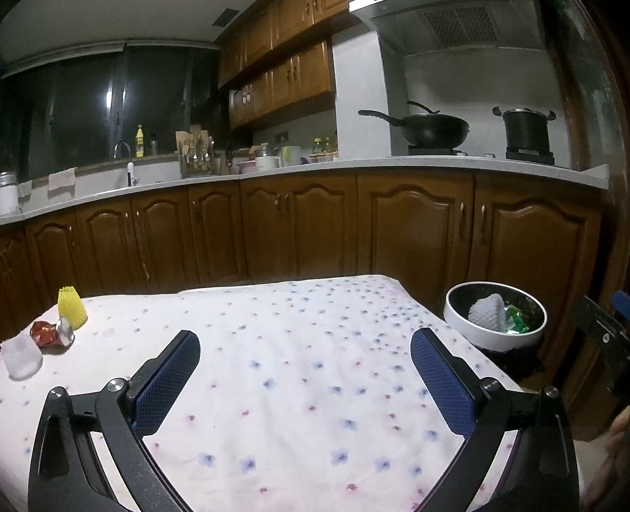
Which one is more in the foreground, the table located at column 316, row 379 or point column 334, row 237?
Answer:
The table located at column 316, row 379.
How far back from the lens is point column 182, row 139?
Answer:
Approx. 62.4 inches.
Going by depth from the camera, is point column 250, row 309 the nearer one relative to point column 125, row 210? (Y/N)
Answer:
Y.
